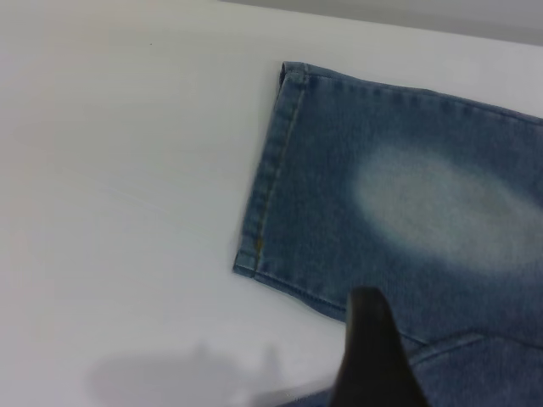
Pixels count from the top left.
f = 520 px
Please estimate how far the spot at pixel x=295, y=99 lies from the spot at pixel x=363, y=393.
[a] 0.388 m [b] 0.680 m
[a]
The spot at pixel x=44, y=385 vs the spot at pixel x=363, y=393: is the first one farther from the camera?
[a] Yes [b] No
[a]
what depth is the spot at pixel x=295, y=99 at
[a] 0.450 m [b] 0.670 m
[a]
